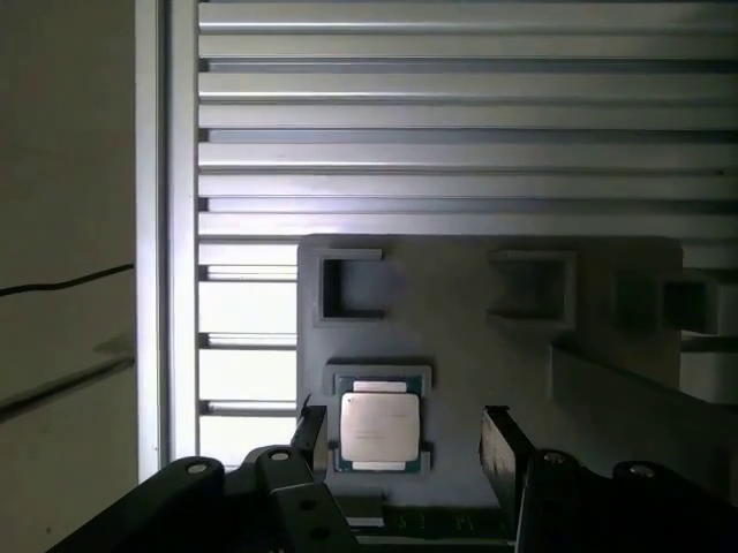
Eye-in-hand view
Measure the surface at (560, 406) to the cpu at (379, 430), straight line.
10.4 cm.

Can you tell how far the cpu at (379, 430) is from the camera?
24.4 cm.

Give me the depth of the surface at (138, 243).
26.4 cm.

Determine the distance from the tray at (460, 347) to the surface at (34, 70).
129.9 cm.

